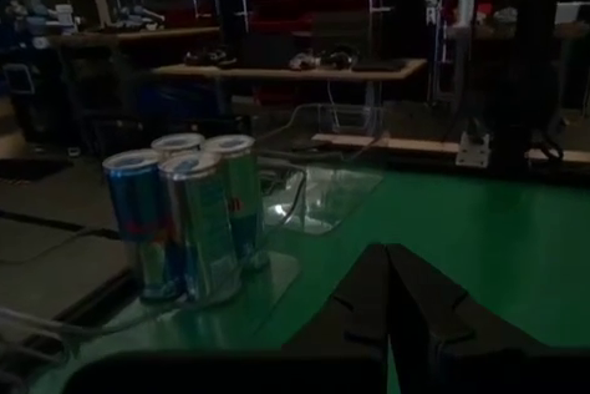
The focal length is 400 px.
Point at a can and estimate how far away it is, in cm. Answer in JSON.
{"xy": [130, 166], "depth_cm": 34.2}
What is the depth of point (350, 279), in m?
0.081
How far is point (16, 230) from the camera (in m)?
2.220
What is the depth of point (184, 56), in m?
2.947
